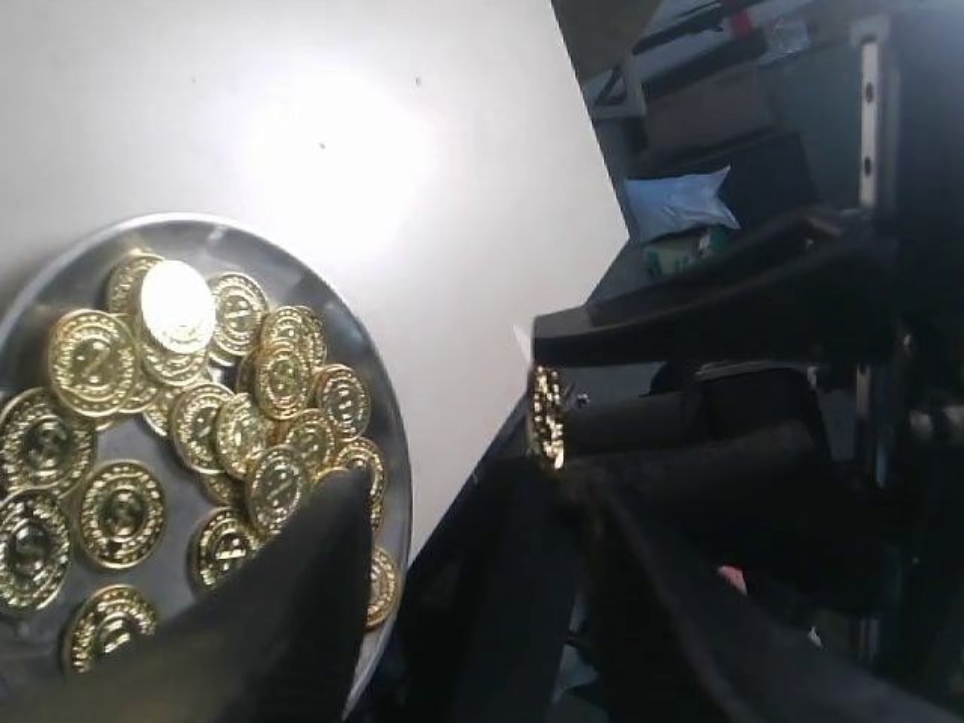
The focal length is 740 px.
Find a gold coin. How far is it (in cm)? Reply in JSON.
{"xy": [122, 497], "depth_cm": 24.5}
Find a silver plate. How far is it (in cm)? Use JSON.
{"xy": [213, 244], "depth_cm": 29.6}
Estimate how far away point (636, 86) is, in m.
1.627
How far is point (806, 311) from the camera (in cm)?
17.7
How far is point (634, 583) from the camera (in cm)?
9.0
